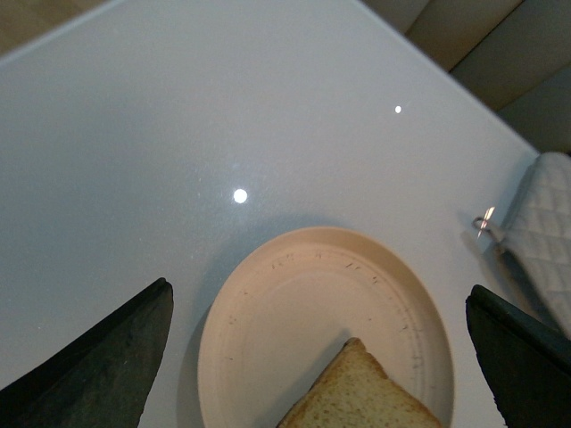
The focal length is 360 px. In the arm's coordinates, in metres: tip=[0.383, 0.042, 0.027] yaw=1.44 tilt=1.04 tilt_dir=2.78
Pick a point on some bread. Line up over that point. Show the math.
Bread: at (353, 392)
Going straight down, the gripper lands at: (199, 354)
Gap right in the image ≈ 0.120 m
Gap up in the image ≈ -0.021 m
Image right, in the arm's axes = (cos(yaw), sin(yaw)) = (cos(1.44), sin(1.44)) = (0.130, 0.991)
Image up, in the arm's axes = (-sin(yaw), cos(yaw)) = (-0.991, 0.130)
Move = gap right × image right + gap up × image up = 0.120 × (0.130, 0.991) + (-0.021) × (-0.991, 0.130) = (0.036, 0.116) m
New position = tip + move = (0.383, 0.042) + (0.036, 0.116) = (0.419, 0.158) m
Length of the move = √(0.036² + 0.116²) = 0.121 m
Already lined up (within 0.02 m)? 0.121 ≥ 0.02, so no
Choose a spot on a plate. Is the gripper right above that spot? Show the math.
Plate: at (318, 287)
Going straight down, the gripper lands at: (199, 354)
Gap right in the image ≈ 0.103 m
Gap up in the image ≈ 0.066 m
Image right, in the arm's axes = (cos(yaw), sin(yaw)) = (cos(1.44), sin(1.44)) = (0.130, 0.991)
Image up, in the arm's axes = (-sin(yaw), cos(yaw)) = (-0.991, 0.130)
Move = gap right × image right + gap up × image up = 0.103 × (0.130, 0.991) + 0.066 × (-0.991, 0.130) = (-0.052, 0.111) m
New position = tip + move = (0.383, 0.042) + (-0.052, 0.111) = (0.331, 0.153) m
Length of the move = √((-0.052)² + 0.111²) = 0.123 m
Lined up (within 0.02 m)? 0.123 ≥ 0.02, so no
